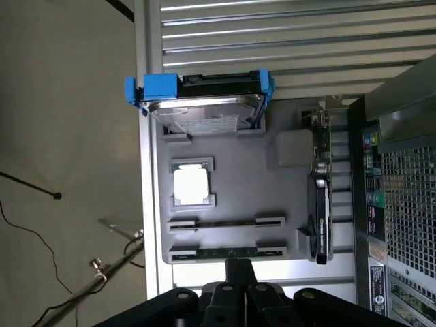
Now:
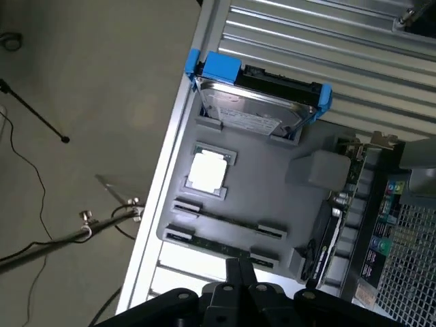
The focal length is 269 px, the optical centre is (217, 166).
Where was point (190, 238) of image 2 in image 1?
[195, 253]
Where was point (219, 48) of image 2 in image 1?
[163, 65]
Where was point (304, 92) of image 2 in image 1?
[245, 83]
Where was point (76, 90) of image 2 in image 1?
[52, 145]
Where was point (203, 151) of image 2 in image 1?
[180, 167]
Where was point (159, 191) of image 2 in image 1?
[152, 219]
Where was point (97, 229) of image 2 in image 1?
[111, 273]
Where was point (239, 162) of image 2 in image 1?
[218, 165]
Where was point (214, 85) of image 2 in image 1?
[161, 104]
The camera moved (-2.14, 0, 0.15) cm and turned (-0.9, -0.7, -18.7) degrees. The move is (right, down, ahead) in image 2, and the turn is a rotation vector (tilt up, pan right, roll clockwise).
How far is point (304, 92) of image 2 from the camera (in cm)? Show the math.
In image 1: (245, 83)
Lens distortion: small
Without the rotation = (245, 83) rotated by (0.9, 0.7, 18.7) degrees = (274, 92)
Parallax in x = 274 - 304 = -30 px
Pixels from centre = 274 - 217 = 57 px
Depth = (focal length * move right - pixels from centre * move ahead) / parallax = (269 * (-2.14) - 57 * 0.15) / (-30) = (-575.66 - 8.55) / (-30) = -584.21 / (-30) = 19.5 cm
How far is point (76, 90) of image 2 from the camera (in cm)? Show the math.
In image 1: (52, 145)
Lens distortion: small
Without the rotation = (52, 145) rotated by (0.9, 0.7, 18.7) degrees = (72, 90)
Parallax in x = 72 - 76 = -4 px, too small to triangulate
Depth ≈ 128.5 cm
